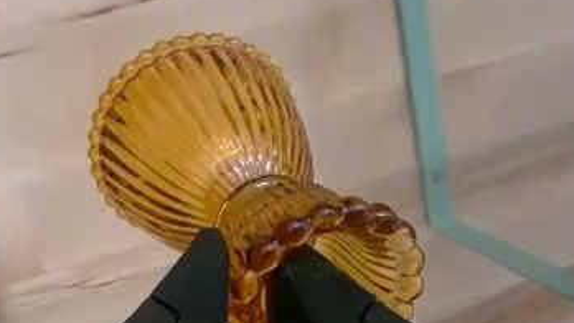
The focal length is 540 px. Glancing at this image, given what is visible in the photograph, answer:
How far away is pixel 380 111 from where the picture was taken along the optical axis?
289mm

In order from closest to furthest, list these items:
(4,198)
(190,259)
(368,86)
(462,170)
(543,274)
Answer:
(190,259), (4,198), (368,86), (462,170), (543,274)

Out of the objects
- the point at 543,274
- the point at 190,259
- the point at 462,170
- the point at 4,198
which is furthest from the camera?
the point at 543,274

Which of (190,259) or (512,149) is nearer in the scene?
(190,259)

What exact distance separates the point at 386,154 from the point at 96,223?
155mm

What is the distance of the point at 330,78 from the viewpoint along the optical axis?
0.903ft

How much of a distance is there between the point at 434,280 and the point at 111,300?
0.604 ft

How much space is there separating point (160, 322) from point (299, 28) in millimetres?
216

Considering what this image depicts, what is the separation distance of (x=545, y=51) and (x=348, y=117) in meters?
0.117

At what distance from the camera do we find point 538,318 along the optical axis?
357 mm

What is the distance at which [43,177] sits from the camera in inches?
9.28

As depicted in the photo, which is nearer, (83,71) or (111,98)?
(111,98)

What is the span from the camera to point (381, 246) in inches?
4.10

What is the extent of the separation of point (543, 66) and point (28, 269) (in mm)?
292

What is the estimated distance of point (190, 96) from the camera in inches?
5.40

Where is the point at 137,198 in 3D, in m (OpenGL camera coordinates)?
(-0.039, -0.010, -0.134)

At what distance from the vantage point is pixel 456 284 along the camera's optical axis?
330mm

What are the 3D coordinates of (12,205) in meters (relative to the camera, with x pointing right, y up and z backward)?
(-0.129, -0.020, -0.233)

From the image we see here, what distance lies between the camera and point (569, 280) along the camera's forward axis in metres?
0.358

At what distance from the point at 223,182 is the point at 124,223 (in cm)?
14.7

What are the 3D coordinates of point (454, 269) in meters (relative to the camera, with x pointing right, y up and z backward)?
(0.095, -0.063, -0.327)

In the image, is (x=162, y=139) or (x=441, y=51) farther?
(x=441, y=51)

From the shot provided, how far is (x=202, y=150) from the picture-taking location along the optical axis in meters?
0.129
